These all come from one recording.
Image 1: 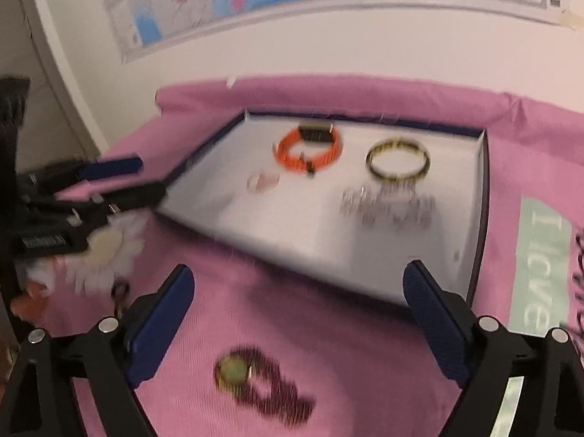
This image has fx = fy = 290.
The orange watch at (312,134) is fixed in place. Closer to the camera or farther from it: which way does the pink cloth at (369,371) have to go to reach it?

farther

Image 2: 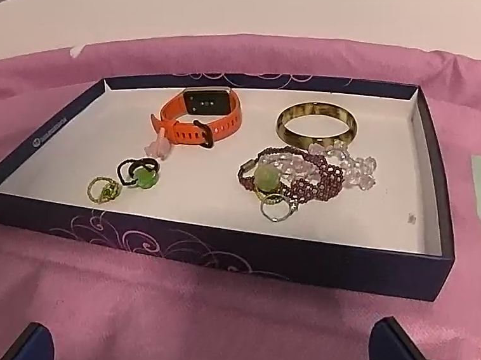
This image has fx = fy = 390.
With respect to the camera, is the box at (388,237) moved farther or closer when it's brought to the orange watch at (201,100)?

farther

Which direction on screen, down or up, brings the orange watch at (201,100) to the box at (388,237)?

down

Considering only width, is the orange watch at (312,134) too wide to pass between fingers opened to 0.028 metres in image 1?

Yes

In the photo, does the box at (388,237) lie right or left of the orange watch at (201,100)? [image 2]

right

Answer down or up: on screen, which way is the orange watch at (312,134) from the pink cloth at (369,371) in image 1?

up

